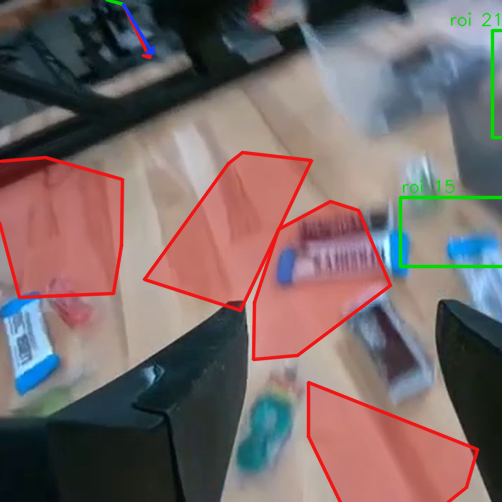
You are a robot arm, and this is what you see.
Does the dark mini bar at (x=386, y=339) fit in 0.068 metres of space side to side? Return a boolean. True
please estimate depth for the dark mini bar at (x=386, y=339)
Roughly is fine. 0.27 metres.
